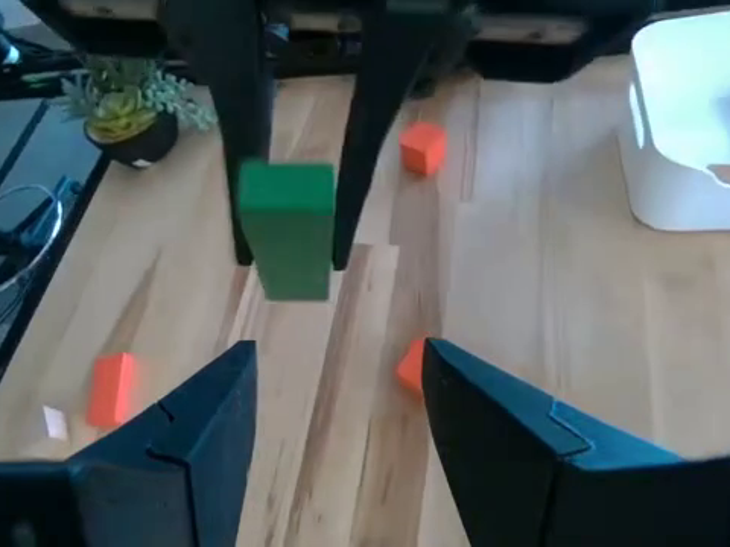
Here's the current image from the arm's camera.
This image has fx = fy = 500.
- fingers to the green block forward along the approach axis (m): 0.023
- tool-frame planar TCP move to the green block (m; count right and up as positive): [-0.013, 0.032]
